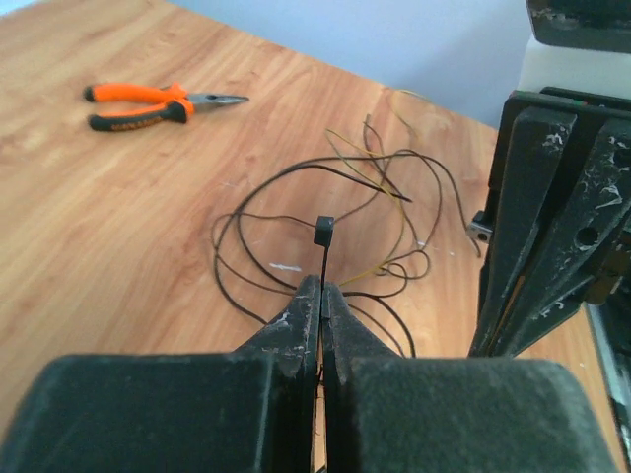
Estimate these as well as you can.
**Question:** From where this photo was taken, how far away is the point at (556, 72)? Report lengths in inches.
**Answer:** Somewhere near 6.3 inches.

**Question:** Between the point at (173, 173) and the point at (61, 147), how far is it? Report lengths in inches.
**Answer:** Around 3.9 inches.

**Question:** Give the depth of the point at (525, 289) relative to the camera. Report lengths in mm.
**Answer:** About 162 millimetres from the camera.

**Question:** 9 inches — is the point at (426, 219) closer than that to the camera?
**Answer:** nope

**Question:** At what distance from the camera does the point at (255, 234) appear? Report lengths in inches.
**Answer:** Estimated at 13.2 inches.

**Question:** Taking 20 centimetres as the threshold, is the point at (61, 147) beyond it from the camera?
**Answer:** yep

